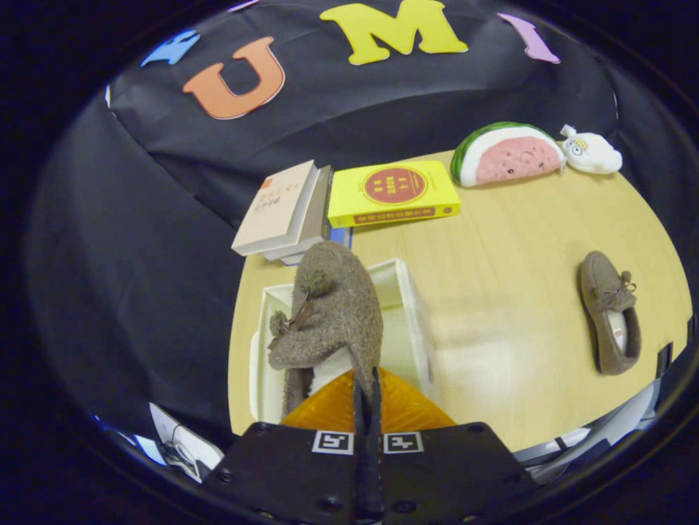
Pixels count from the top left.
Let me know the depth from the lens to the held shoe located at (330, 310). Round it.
Roughly 0.15 m from the viewpoint.
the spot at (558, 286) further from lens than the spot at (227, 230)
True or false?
False.
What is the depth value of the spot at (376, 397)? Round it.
Around 0.10 m.
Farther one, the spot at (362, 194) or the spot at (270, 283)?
The spot at (270, 283) is more distant.
